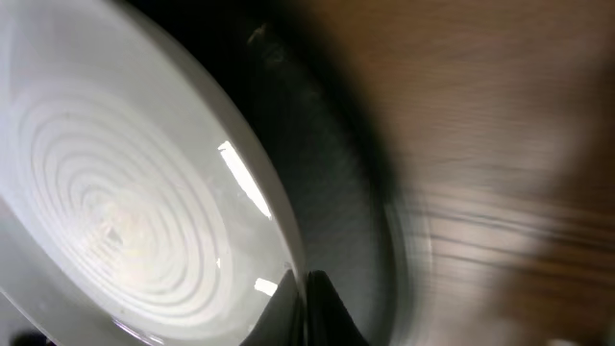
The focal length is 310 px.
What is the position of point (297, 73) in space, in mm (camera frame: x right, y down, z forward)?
(-3, -37, 116)

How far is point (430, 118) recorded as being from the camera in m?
0.116

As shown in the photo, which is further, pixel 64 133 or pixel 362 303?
pixel 362 303

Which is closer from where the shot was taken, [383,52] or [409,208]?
[383,52]

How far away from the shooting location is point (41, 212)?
0.159 m

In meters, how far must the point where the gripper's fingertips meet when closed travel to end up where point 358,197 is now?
0.052

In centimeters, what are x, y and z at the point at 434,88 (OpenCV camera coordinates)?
(4.7, -3.0, 11.2)

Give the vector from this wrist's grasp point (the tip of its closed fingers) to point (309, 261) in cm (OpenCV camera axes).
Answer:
(0.3, 0.9, 5.8)

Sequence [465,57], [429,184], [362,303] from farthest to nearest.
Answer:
[362,303]
[429,184]
[465,57]

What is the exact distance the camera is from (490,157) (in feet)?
0.393

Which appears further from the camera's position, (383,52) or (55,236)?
(55,236)

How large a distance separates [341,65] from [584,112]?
8.7cm

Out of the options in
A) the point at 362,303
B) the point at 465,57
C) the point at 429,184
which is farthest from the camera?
the point at 362,303

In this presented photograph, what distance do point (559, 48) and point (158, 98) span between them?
14.2 cm

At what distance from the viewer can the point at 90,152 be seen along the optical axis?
13.6cm

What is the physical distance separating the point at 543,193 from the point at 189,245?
150 mm

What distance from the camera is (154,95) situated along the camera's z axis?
119mm

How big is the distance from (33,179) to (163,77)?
0.312ft

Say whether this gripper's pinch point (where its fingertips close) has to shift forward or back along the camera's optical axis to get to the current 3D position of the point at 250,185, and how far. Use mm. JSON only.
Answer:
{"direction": "forward", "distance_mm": 31}

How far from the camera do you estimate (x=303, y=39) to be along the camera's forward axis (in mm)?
110

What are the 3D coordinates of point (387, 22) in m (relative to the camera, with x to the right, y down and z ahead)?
(0.028, -0.050, 0.104)

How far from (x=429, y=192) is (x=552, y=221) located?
0.052 m

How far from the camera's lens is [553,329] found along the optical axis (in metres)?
0.152

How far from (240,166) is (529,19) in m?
0.111

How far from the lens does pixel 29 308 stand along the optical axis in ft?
0.570

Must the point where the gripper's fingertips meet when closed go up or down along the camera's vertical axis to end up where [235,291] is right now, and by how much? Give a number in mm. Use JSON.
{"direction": "down", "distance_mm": 18}

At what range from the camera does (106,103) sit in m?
0.125
